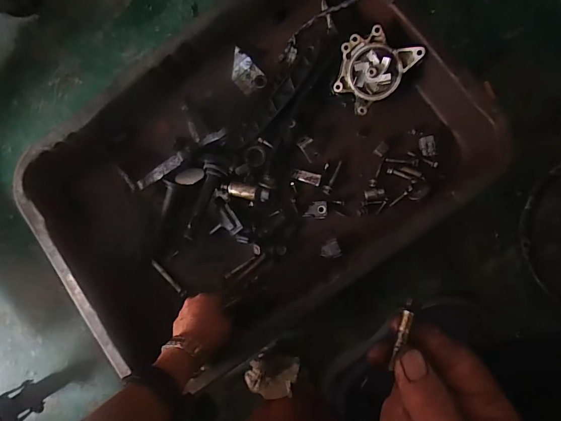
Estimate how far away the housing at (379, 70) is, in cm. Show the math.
Endpoints: (420, 45), (359, 115)
Actual span ~ 13.7 cm
Span in the image = sqrt((420 - 359)**2 + (115 - 45)**2) = 93 px
Focal length ~ 370 px
Distance = focal length * actual span / span in the image = 370 * 13.7 / 93 = 54.5 cm
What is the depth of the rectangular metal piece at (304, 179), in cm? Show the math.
Endpoints: (292, 173), (320, 181)
Actual span ~ 4.8 cm
Span in the image = sqrt((320 - 292)**2 + (181 - 173)**2) = 29 px
Distance = focal length * actual span / span in the image = 370 * 4.8 / 29 = 61.2 cm
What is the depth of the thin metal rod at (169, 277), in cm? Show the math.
Endpoints: (151, 260), (185, 296)
Actual span ~ 8.1 cm
Span in the image = sqrt((185 - 151)**2 + (296 - 260)**2) = 50 px
Distance = focal length * actual span / span in the image = 370 * 8.1 / 50 = 59.9 cm
